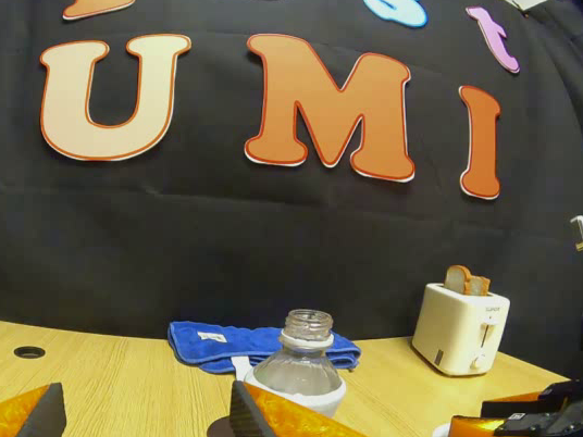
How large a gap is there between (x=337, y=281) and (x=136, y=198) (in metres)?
0.440

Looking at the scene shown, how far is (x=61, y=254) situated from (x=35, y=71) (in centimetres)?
45.6

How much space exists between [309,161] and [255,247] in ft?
0.700

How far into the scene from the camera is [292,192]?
0.664 m

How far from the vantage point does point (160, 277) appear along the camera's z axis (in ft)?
1.992

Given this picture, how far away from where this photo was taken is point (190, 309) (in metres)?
0.630

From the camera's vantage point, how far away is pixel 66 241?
1.788 feet

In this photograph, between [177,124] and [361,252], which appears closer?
[177,124]

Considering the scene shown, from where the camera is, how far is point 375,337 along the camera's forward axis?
0.760 m

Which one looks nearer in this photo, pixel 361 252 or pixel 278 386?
pixel 278 386

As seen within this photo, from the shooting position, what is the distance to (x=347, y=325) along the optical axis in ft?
2.413

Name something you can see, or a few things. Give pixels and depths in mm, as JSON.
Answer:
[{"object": "bottle", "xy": [298, 369], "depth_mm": 176}]

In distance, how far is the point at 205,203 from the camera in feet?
2.043

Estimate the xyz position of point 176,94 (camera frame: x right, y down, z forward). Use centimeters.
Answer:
(-19.7, -27.3, 60.1)

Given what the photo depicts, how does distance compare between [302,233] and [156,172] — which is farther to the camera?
[302,233]

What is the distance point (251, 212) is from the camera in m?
0.648

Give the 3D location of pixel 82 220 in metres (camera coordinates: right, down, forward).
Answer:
(-0.381, -0.001, 0.555)

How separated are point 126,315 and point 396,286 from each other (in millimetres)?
580
